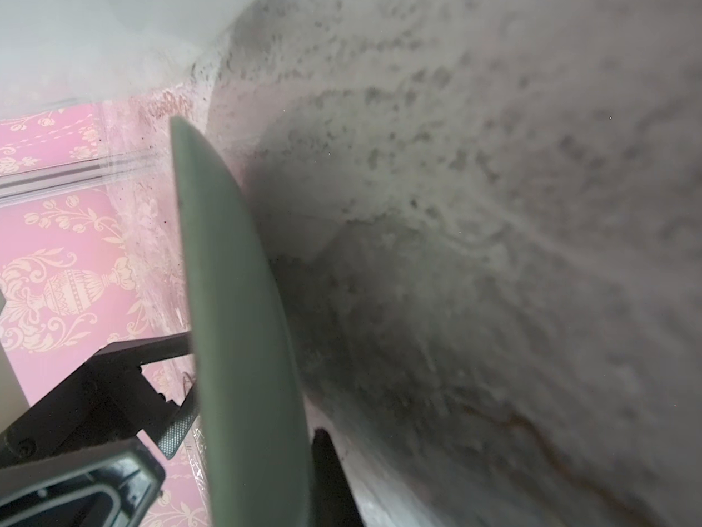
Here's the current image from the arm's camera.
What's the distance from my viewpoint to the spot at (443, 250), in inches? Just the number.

2.6

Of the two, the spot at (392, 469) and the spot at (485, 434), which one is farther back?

spot at (392, 469)

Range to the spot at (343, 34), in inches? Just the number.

2.6

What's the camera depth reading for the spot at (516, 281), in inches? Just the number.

2.3

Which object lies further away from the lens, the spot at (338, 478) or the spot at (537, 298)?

spot at (338, 478)

